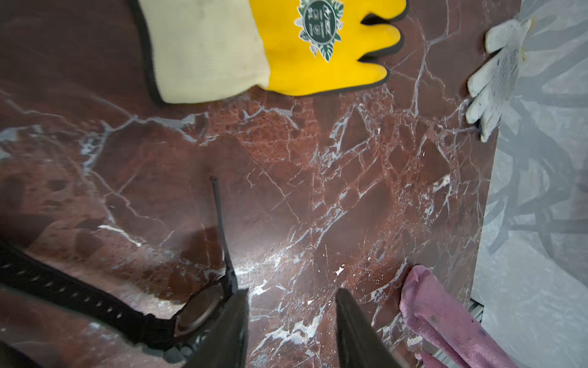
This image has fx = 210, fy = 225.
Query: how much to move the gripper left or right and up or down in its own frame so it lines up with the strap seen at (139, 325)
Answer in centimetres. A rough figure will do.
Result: 10 cm to the left, 5 cm down
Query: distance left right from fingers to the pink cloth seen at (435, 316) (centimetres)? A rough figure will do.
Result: 19 cm to the right
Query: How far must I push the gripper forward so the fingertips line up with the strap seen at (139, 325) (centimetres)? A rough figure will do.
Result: 2 cm
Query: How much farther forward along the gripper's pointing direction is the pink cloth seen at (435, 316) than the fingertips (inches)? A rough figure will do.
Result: 4 in
